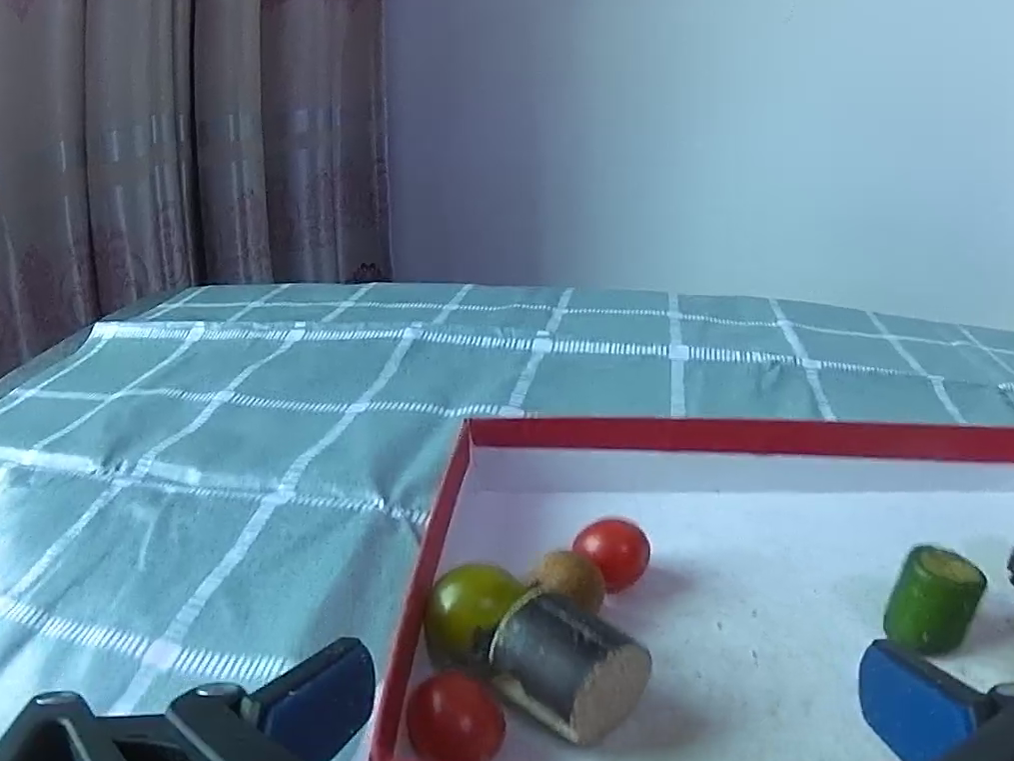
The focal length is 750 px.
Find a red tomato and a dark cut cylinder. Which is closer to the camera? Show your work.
Red tomato: at (608, 541), depth: about 25.7 cm
Dark cut cylinder: at (564, 663), depth: about 19.0 cm
Depths: 19.0 < 25.7
Closer to the camera: dark cut cylinder
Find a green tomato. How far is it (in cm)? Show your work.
Position in the image: (470, 600)
Opposite edges: (432, 660), (494, 566)
Apparent span = sqrt((494 - 432)^2 + (660 - 566)^2) = 113 px
Real span: about 3.4 cm
Depth = focal length * real span / apparent span = 750 * 3.4 / 113 = 22.6 cm
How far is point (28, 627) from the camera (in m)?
0.212
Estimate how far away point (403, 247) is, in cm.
128.6
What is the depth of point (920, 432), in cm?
33.0
